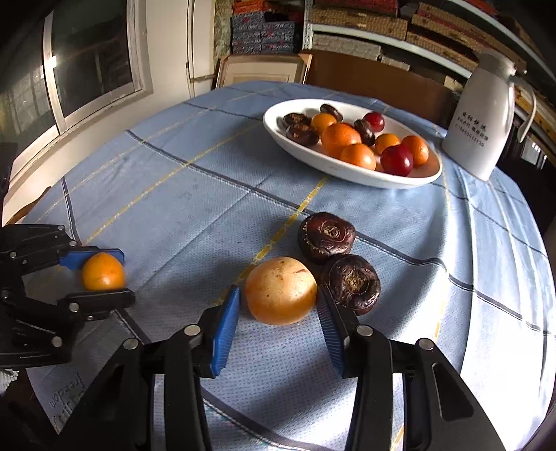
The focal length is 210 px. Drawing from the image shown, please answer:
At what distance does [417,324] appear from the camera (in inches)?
4.67

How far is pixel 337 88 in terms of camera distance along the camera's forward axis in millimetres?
969

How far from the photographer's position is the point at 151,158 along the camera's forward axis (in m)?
0.26

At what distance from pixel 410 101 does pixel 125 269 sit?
1295 mm

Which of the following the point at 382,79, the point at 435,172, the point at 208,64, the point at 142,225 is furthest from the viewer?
the point at 208,64

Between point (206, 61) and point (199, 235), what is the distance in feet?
5.10

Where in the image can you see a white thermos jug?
(481, 118)

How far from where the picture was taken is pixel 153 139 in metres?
0.30

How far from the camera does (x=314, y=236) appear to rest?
5.79 inches

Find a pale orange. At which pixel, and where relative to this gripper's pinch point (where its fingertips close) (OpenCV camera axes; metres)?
[280, 290], offset (0.000, -0.008, -0.021)

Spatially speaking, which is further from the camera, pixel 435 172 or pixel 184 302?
pixel 435 172

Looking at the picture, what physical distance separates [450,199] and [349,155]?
0.572 feet

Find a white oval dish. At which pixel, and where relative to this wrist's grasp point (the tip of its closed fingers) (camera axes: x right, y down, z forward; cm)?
(348, 173), offset (6.3, -9.5, 5.9)

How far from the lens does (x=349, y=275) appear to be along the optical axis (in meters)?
0.13

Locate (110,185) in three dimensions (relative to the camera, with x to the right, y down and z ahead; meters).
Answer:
(-0.227, -0.068, 0.216)

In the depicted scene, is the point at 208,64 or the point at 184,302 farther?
the point at 208,64

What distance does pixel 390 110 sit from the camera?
1.552 feet

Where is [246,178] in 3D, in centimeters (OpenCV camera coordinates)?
(-3.5, -6.2, 22.1)

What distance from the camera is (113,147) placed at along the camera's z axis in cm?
28.3

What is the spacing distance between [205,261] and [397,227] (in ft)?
0.57
